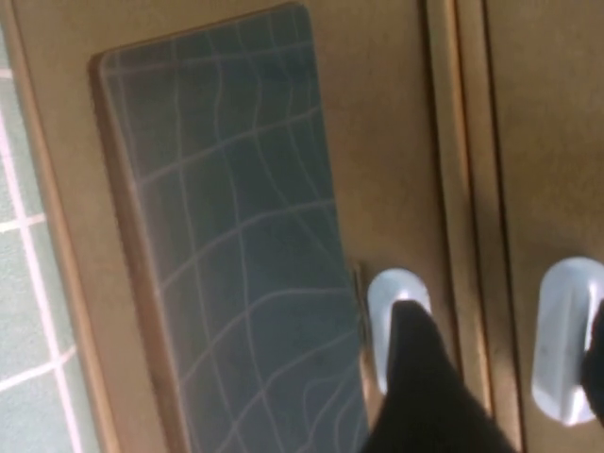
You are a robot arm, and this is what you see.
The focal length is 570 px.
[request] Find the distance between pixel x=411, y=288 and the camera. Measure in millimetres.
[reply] Around 132 millimetres.
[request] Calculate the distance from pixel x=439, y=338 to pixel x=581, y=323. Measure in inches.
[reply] Around 1.8 inches.
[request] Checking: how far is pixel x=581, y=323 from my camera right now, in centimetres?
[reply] Around 11.7 centimetres.
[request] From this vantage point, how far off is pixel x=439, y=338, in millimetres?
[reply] Around 90 millimetres.
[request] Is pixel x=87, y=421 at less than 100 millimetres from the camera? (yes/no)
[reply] No.
